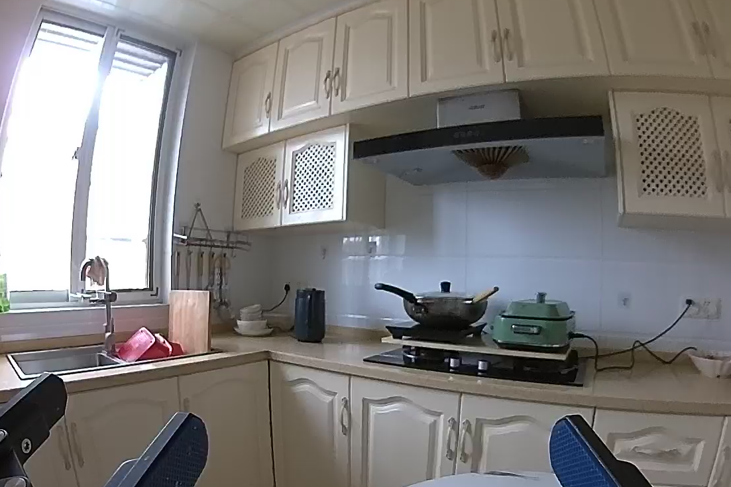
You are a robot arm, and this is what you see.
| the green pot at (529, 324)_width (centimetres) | 14.4 |
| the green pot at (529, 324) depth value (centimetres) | 112.1 |
